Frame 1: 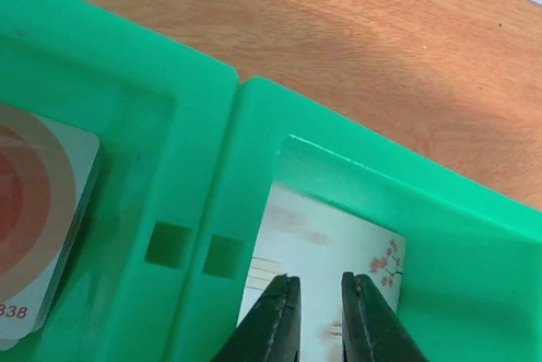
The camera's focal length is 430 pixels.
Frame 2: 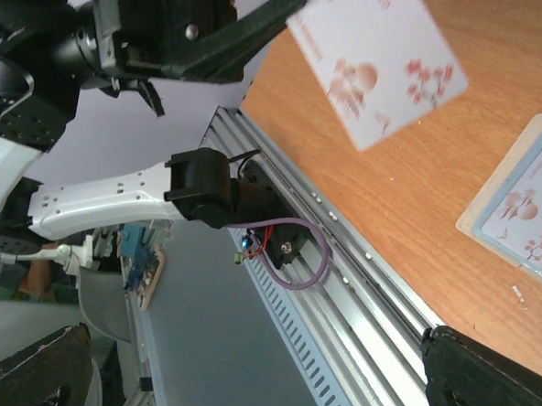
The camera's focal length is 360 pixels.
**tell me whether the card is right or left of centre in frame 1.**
left

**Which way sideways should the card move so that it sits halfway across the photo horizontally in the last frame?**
left

